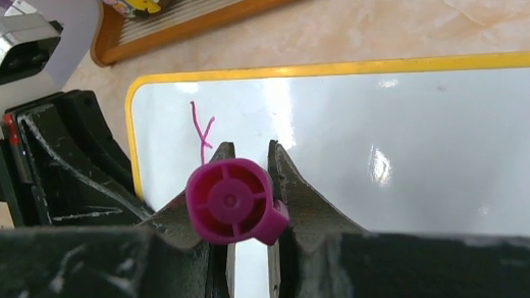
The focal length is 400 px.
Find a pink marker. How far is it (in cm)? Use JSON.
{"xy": [228, 193], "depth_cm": 7.6}
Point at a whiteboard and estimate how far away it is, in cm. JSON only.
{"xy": [457, 150], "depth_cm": 16.2}
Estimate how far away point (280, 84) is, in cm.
20.3
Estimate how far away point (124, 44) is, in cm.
58.0
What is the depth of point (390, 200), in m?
0.18
